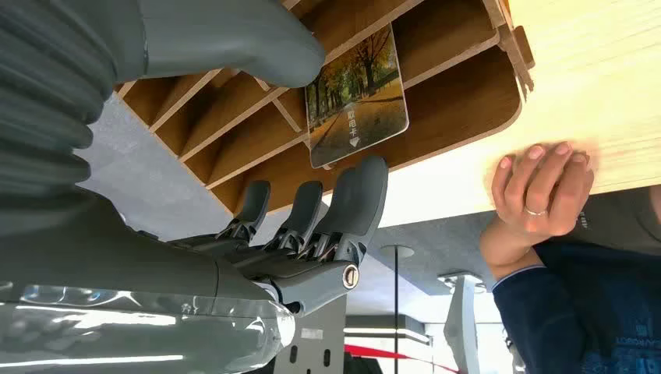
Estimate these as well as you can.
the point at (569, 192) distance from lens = 32.5 cm
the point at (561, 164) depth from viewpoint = 32.7 cm
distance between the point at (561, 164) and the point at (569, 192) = 2.7 cm
